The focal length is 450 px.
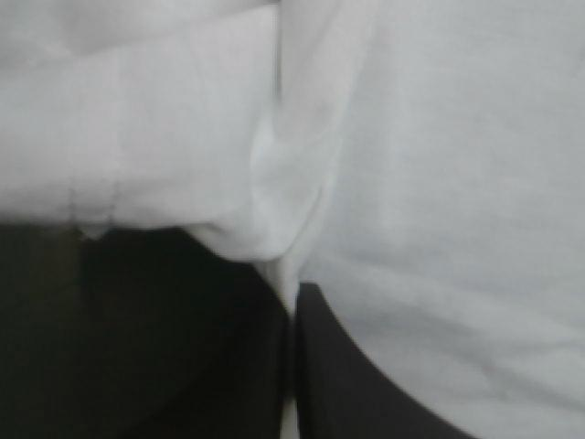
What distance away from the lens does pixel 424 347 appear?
0.123m

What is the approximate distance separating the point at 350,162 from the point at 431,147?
0.066ft

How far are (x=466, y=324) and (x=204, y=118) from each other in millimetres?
87

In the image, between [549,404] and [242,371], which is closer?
[242,371]

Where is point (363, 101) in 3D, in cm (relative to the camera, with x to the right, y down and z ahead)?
(1.8, -2.2, 10.6)

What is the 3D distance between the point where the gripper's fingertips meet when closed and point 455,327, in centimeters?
4.3

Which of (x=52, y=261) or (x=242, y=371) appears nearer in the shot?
(x=242, y=371)

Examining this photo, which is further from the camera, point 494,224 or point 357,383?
point 494,224

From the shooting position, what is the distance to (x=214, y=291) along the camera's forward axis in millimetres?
114

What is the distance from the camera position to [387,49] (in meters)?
0.104

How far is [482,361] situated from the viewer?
4.94 inches

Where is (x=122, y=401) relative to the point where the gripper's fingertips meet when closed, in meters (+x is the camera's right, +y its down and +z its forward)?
(-0.045, 0.022, 0.000)

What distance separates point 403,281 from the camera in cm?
11.7

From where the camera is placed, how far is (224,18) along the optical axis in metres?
0.099

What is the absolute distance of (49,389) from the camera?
11.8 cm

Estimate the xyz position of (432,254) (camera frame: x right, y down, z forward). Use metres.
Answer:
(0.037, 0.015, 0.116)

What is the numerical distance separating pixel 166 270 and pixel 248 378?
46 mm

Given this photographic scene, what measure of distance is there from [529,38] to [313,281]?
0.254 ft

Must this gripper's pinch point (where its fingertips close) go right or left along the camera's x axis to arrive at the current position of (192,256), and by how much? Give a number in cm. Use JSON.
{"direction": "left", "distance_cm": 2.5}

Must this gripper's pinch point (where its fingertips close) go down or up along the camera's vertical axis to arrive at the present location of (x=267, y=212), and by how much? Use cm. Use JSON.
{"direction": "up", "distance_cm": 2.8}

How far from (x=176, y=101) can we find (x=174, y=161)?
1.3 centimetres

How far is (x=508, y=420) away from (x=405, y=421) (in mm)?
90

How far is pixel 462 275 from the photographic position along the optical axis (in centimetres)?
11.9

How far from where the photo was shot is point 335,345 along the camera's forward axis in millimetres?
85

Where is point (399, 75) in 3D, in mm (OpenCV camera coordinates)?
(26, -28, 106)
